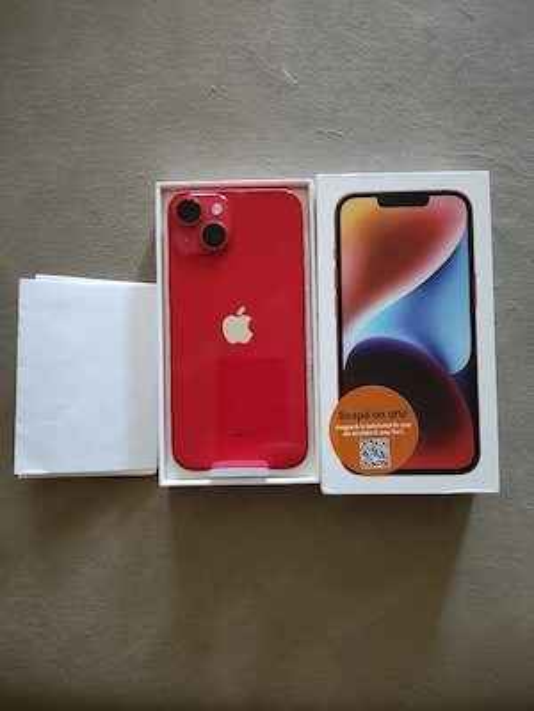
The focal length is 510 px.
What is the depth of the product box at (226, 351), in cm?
27.9
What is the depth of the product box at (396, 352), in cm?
27.3
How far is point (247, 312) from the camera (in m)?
0.269
